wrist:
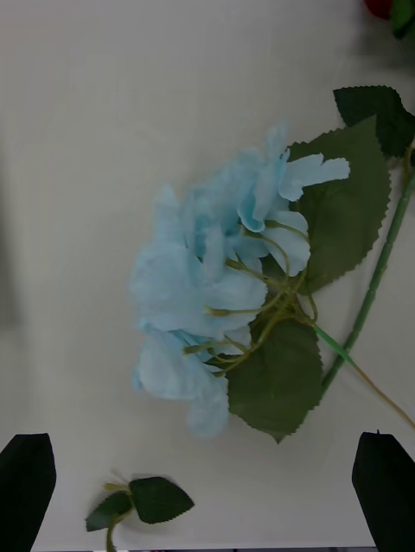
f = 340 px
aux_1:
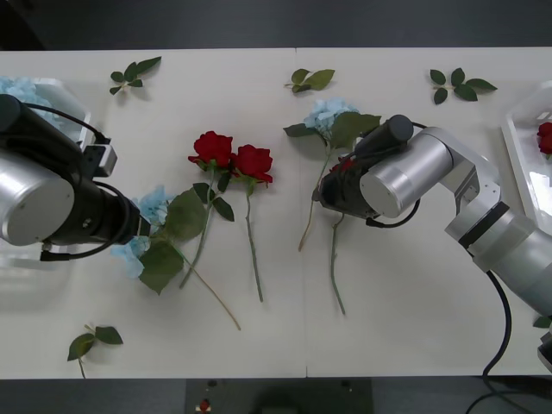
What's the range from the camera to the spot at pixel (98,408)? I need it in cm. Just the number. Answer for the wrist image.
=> 26
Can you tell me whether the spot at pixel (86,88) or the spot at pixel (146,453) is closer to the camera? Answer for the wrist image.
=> spot at pixel (86,88)
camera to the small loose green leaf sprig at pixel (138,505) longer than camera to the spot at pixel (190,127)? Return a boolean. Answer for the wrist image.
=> true
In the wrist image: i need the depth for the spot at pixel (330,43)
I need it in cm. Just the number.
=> 20
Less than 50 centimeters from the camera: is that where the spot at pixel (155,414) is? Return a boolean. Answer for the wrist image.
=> true
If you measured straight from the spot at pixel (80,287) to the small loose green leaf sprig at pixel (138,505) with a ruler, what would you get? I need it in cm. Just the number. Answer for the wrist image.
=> 18
